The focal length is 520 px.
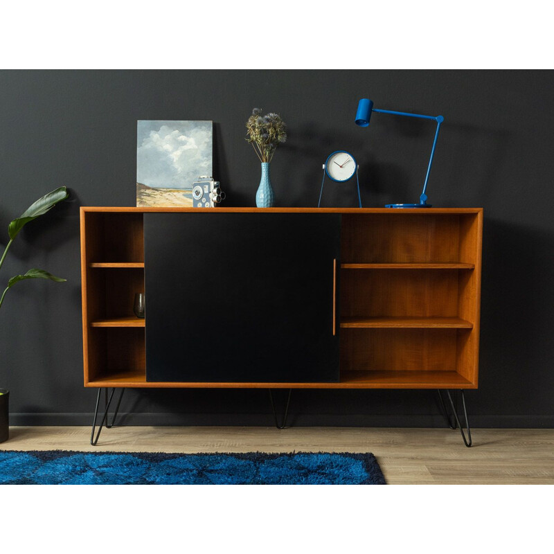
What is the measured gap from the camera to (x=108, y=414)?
3.34m

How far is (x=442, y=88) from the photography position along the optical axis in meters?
3.22

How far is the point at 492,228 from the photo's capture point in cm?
325

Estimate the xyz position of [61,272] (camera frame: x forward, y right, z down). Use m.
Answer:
(3.30, -1.38, -0.03)

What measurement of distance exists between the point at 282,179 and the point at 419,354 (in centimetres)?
141

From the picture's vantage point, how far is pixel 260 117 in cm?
306

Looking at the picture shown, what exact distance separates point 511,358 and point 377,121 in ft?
5.68

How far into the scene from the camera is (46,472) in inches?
104

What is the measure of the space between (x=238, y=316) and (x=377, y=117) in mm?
1525

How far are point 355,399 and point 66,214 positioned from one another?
86.6 inches

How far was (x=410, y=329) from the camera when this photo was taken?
3295 millimetres

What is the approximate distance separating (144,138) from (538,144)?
2477 millimetres

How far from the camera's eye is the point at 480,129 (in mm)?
3232

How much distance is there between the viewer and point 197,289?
9.56ft

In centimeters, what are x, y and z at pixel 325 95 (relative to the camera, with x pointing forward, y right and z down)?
(324, 30, -114)

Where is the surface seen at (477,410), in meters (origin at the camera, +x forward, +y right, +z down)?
(3.32, 1.29, 0.86)

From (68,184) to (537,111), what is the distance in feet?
9.83

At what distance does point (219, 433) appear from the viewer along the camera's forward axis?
3.22 meters
